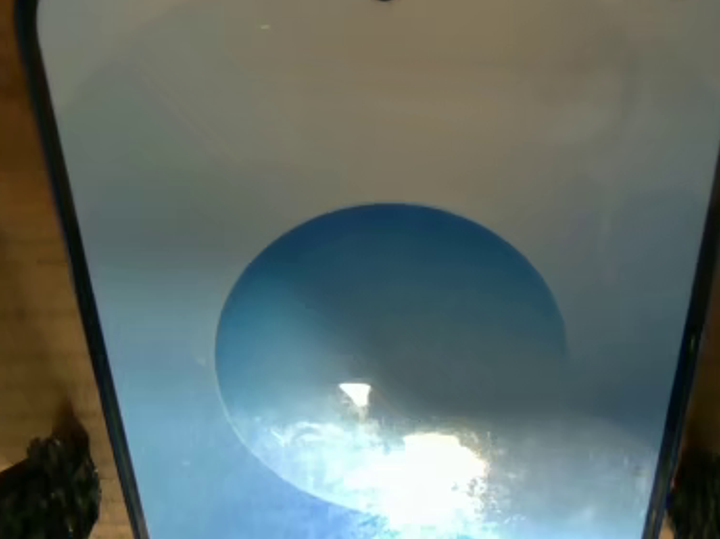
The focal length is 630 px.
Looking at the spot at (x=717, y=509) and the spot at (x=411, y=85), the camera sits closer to the spot at (x=411, y=85).
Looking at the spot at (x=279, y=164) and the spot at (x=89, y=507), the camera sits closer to the spot at (x=279, y=164).
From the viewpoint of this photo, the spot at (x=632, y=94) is 63 millimetres away.
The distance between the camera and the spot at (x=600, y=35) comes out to 61 millimetres.
